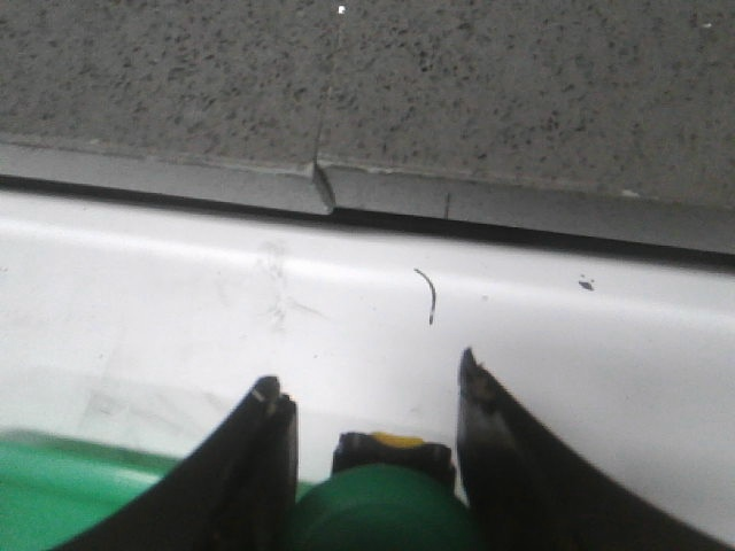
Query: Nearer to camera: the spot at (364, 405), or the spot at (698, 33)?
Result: spot at (698, 33)
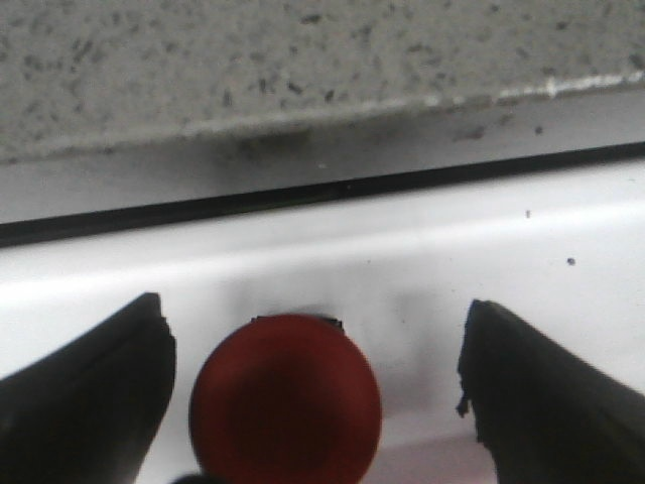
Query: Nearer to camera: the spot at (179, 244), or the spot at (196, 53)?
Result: spot at (196, 53)
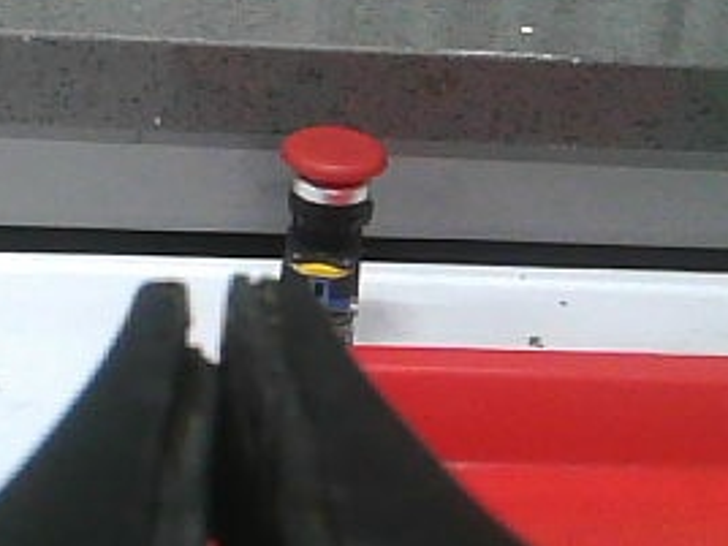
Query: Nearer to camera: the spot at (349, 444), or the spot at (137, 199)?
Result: spot at (349, 444)
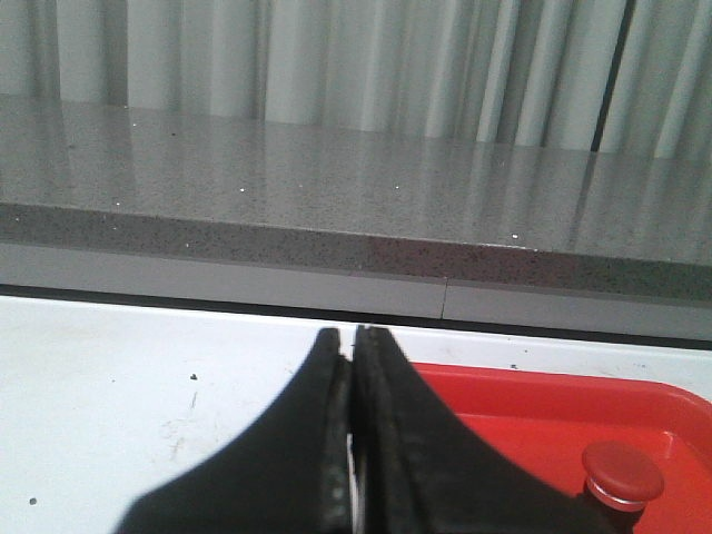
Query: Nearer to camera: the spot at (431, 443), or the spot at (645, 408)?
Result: spot at (431, 443)
